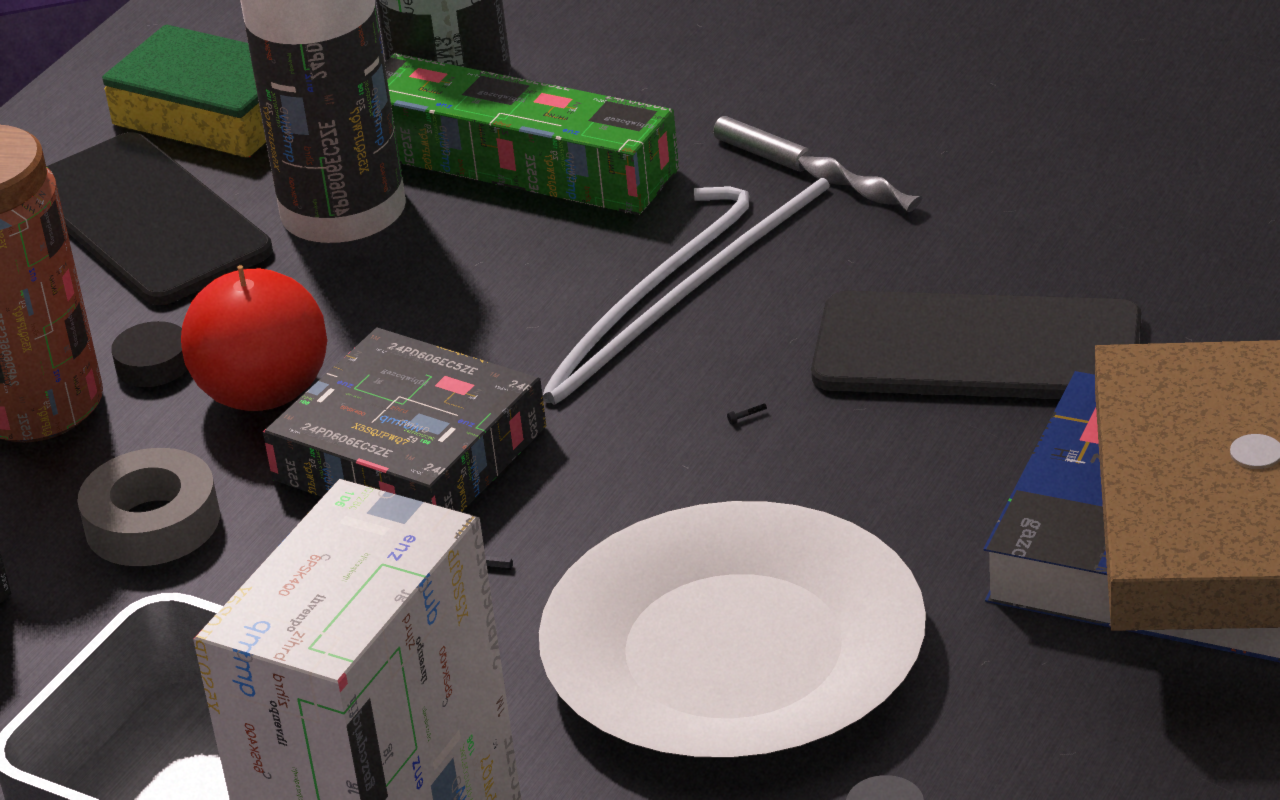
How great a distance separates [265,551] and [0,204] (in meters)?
0.193

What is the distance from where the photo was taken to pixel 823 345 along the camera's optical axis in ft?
4.955

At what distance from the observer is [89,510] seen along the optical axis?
144.1cm

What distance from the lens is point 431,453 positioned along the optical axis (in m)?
1.436

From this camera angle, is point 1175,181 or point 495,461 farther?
point 1175,181

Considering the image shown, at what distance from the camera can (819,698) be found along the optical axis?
4.324ft

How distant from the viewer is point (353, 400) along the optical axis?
1472 mm

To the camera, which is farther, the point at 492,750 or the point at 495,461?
the point at 495,461

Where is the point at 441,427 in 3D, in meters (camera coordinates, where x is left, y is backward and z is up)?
(0.089, -1.450, -0.012)

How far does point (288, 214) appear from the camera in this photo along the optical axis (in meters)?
1.632

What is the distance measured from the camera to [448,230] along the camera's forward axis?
5.344 ft

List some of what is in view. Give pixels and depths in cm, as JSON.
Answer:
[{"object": "coin", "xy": [1255, 451], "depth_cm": 134.1}, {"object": "box", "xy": [531, 134], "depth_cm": 162.6}]

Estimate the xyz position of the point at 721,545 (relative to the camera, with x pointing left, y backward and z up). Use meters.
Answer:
(-0.035, -1.398, -0.063)

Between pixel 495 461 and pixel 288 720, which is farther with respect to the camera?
pixel 495 461

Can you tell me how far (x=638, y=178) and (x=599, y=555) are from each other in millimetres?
284

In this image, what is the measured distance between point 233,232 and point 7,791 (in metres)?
0.431

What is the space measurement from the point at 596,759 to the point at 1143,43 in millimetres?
594

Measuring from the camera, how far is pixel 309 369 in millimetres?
1500
